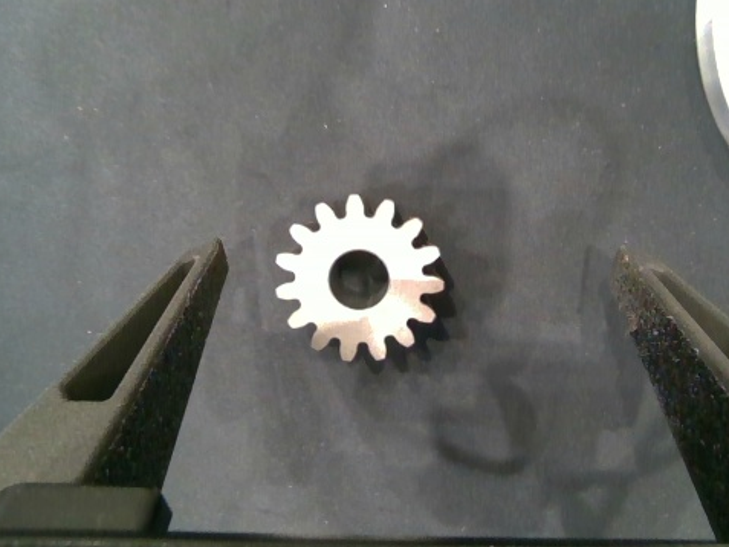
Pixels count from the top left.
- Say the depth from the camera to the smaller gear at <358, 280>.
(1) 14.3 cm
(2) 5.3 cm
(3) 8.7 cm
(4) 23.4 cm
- 1
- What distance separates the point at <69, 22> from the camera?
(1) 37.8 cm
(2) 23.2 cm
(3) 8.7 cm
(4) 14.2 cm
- 4
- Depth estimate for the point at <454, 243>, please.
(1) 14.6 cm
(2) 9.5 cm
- 1
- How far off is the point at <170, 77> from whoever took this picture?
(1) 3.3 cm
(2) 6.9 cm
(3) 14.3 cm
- 3
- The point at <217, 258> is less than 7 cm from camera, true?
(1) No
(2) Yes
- 1
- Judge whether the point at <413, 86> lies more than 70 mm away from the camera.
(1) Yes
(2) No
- 1
